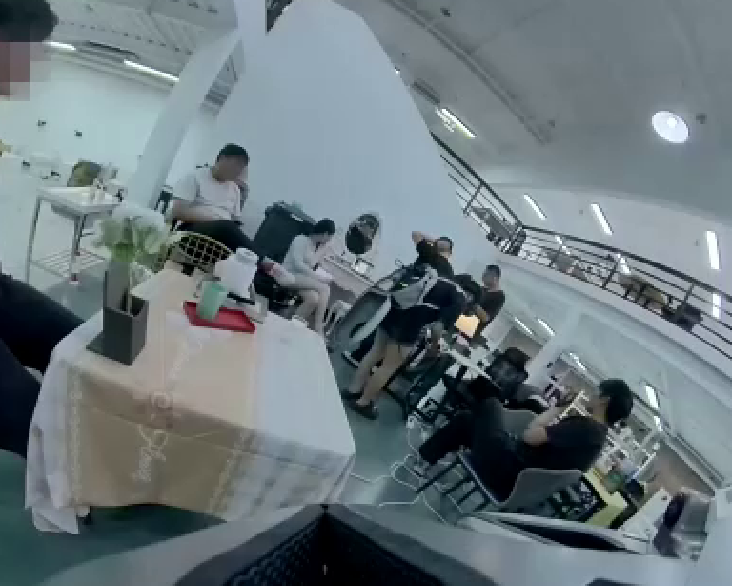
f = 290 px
- camera depth of the surface at x=469, y=472 (metres): 1.29
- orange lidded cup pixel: No orange lidded cup in view
- estimated depth of the cup at x=210, y=296 (metres): 0.68
- extra depth of the surface at x=338, y=317 over the surface at x=225, y=163 (metres): 1.38
